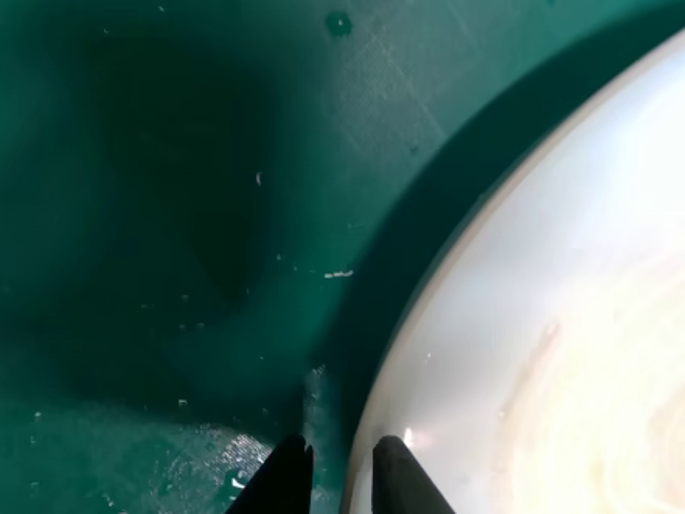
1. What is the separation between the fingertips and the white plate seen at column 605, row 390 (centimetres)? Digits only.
5.7
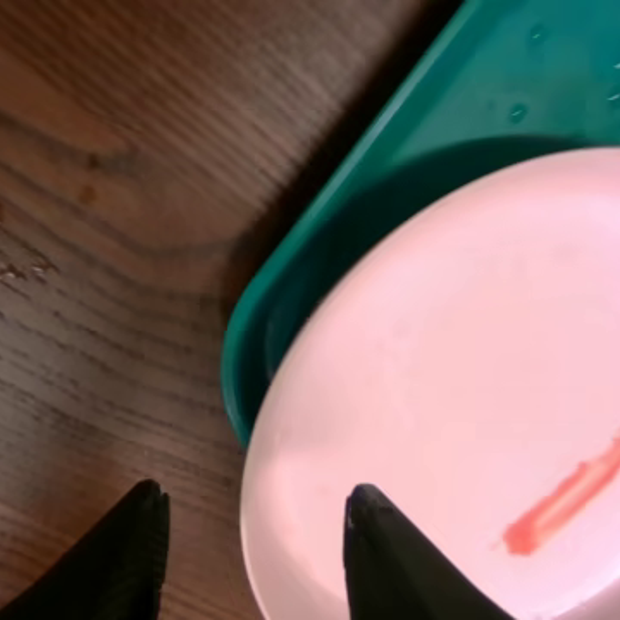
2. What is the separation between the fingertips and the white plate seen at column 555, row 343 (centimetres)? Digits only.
11.9
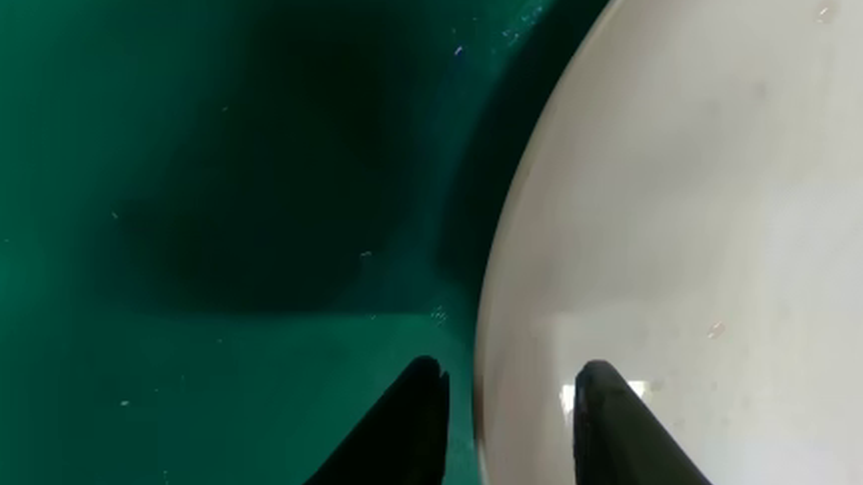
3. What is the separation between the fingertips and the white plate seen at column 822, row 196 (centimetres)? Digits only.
6.2
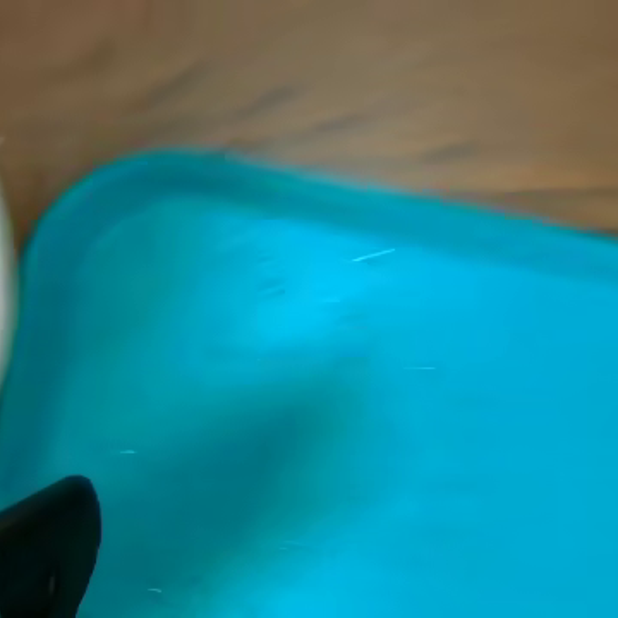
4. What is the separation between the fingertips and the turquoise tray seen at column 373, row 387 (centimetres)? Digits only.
13.1
